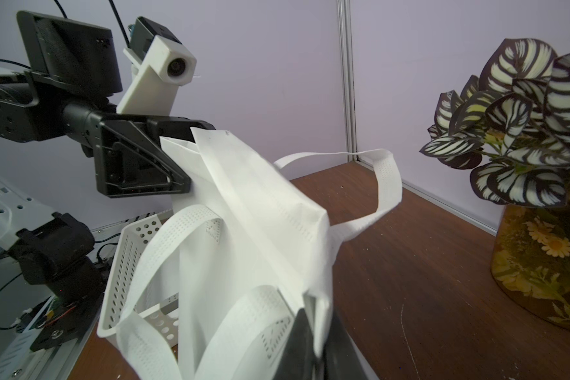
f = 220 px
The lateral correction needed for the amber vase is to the right.
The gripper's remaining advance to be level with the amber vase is 0.132 meters.
